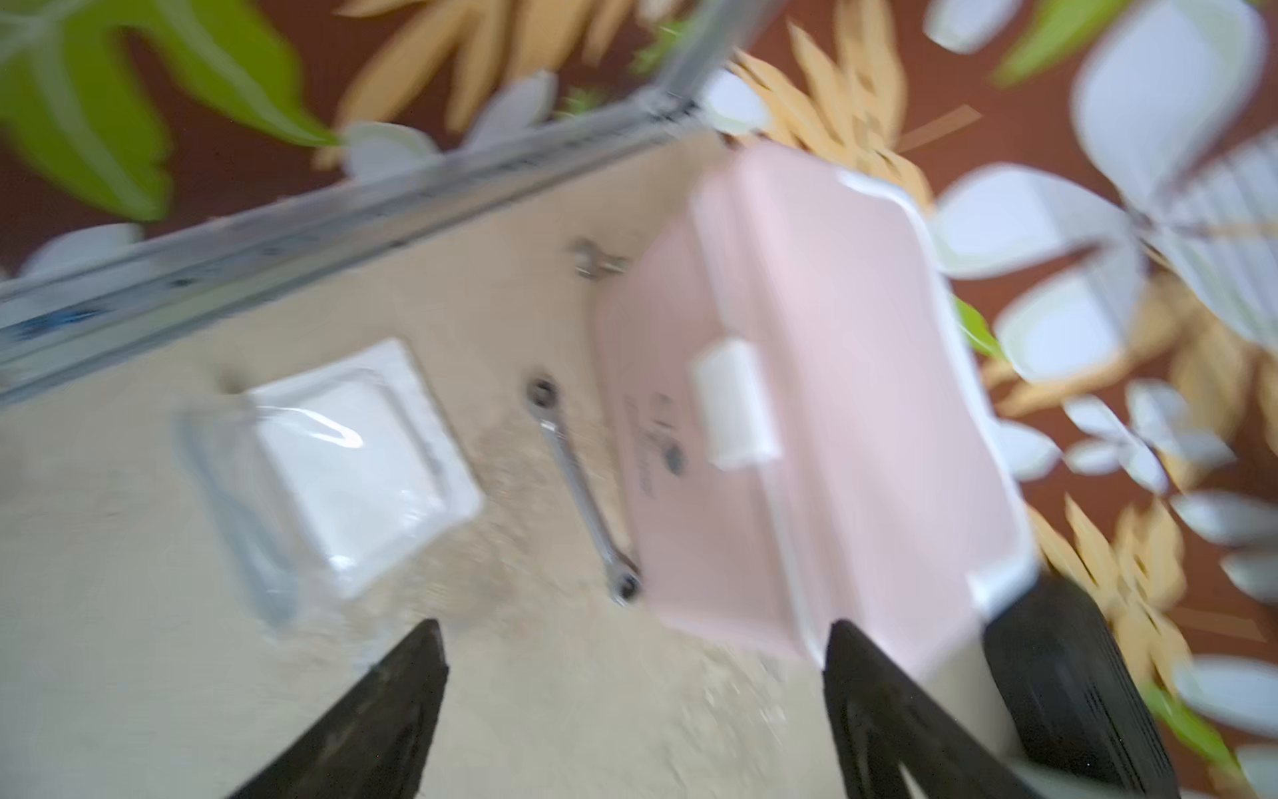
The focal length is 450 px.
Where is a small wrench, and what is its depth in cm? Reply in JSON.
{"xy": [543, 392], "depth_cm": 27.7}
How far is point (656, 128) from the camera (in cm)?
46.3
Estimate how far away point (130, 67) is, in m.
0.162
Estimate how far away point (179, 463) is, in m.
0.186
